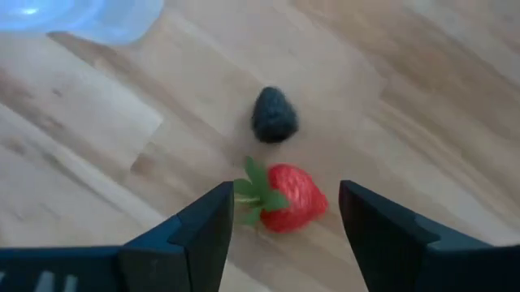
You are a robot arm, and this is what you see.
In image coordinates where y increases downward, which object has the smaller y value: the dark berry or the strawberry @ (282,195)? The dark berry
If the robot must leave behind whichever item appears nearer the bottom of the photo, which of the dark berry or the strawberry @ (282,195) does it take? The dark berry
